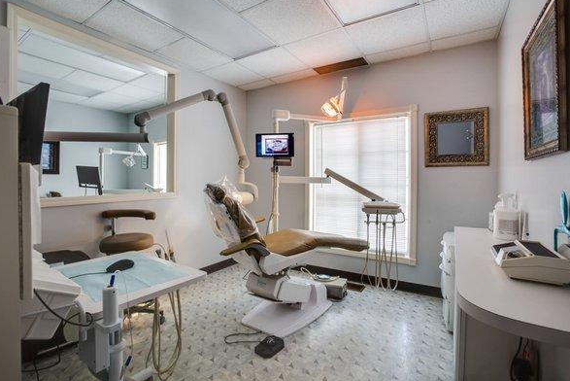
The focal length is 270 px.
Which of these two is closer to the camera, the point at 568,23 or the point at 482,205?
the point at 568,23

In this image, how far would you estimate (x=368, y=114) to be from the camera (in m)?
3.05

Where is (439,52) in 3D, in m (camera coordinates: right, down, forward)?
(1.54, -1.37, 2.70)

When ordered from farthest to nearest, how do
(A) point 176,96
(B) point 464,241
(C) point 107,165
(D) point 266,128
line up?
1. (C) point 107,165
2. (D) point 266,128
3. (A) point 176,96
4. (B) point 464,241

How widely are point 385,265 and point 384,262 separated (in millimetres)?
41

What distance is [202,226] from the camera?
11.2 feet

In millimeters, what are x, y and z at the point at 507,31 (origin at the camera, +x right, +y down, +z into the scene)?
(1692, -1208, 2059)

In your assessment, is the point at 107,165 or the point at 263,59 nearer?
the point at 263,59

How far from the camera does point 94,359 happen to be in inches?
37.3

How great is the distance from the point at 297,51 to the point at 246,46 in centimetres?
53

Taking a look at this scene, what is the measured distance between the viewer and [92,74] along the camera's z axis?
366 centimetres

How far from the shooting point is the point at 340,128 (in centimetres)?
332

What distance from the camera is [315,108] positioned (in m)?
3.44

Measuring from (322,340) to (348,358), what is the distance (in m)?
0.24

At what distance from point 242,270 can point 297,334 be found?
5.27 ft

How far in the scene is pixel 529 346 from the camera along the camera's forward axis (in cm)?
133

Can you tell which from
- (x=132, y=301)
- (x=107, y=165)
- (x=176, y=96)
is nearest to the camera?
(x=132, y=301)

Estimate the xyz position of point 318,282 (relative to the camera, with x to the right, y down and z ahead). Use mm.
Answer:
(347, 932, 2778)

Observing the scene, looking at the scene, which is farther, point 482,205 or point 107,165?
point 107,165

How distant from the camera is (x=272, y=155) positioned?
2673 mm

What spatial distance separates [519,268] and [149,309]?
2.23 metres

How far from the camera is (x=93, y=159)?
5.38 m

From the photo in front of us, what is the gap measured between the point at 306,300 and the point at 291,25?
2.34 meters
